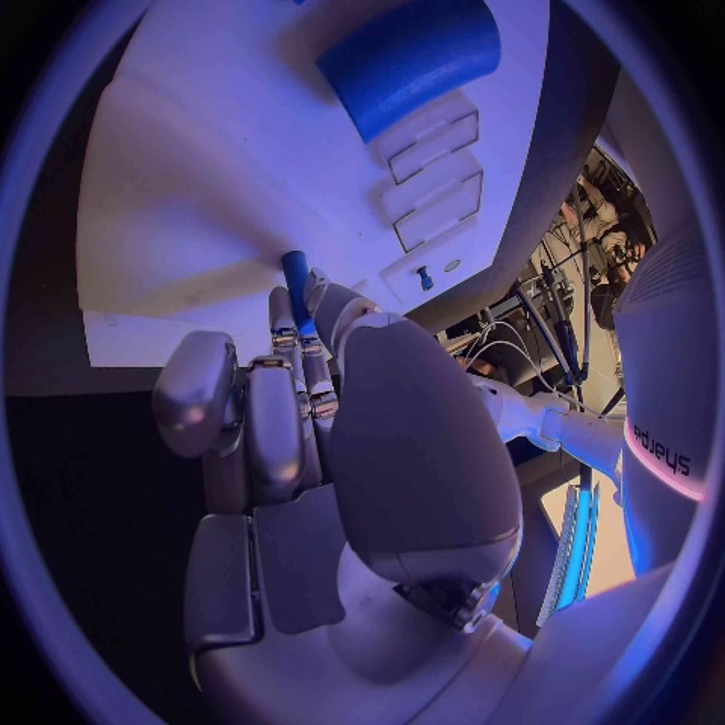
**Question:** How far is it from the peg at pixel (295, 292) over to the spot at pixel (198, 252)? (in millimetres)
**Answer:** Roughly 65 mm.

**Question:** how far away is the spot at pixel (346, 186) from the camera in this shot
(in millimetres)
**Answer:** Roughly 104 mm.

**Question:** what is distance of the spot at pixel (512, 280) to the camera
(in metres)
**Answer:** Roughly 0.439 m.

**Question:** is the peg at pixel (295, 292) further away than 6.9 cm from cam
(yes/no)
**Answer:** Yes.

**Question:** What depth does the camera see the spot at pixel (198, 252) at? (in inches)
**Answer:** Roughly 3.7 in.

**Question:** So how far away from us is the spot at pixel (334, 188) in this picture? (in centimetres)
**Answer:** Roughly 10.2 cm.

